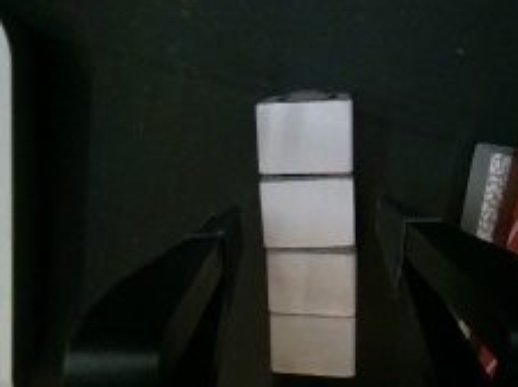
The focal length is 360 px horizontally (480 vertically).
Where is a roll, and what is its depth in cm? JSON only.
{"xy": [308, 285], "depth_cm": 14.0}
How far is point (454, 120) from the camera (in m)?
0.16
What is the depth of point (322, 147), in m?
0.13
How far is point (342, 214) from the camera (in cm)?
13.3
